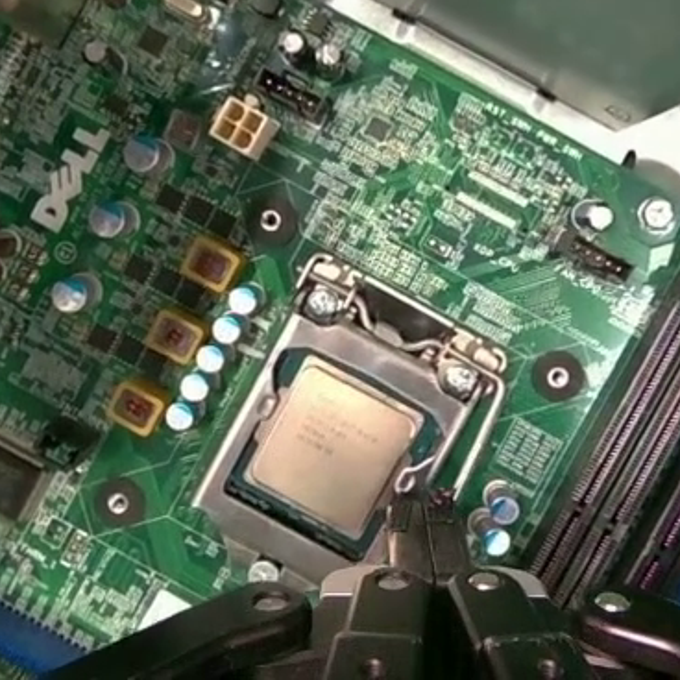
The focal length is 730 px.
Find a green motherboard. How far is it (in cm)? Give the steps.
Position in the image: (376, 163)
Endpoints: (63, 636), (382, 40)
Apparent span = √((382 − 63)² + (636 − 40)²) = 676 px
Physical span ≈ 15.9 cm
Distance = focal length × physical span / apparent span = 730 × 15.9 / 676 = 17.2 cm
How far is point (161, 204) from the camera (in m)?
0.170
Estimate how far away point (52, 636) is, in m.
0.170
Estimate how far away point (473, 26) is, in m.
0.159
